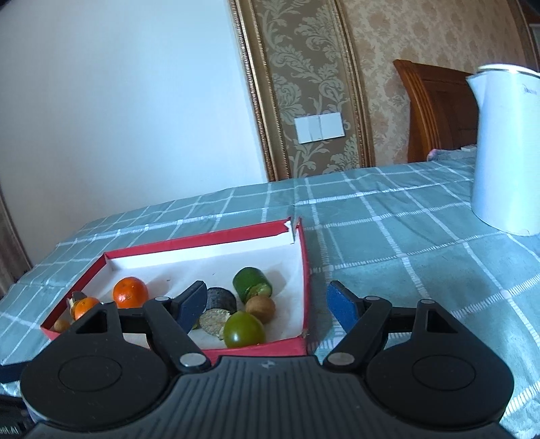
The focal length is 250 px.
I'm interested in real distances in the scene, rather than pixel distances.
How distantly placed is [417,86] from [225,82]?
0.74 meters

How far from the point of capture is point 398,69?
0.79 m

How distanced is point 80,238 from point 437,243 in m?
0.78

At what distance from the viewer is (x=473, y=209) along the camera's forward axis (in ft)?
0.96

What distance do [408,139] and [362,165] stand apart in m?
0.29

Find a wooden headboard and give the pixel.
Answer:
(435, 111)

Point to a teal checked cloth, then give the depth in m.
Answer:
(405, 236), 0.289 m

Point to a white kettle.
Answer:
(506,152)

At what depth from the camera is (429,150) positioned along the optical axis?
798 mm

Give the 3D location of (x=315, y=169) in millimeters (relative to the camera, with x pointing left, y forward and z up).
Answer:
(-168, 854, 194)

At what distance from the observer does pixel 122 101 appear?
0.71 meters

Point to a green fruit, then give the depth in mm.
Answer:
(244,329), 178 mm

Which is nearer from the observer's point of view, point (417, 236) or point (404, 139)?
point (417, 236)

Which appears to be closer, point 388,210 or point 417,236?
point 417,236

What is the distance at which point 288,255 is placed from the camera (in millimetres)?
304

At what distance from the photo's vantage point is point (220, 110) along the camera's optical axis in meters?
0.80

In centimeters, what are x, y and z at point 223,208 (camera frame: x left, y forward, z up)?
(9.1, 52.2, 3.6)

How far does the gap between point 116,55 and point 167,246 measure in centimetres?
82.0

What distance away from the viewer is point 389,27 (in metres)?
0.73

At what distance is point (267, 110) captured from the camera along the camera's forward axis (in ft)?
2.44

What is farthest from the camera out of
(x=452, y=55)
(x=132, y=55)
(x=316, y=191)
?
(x=452, y=55)
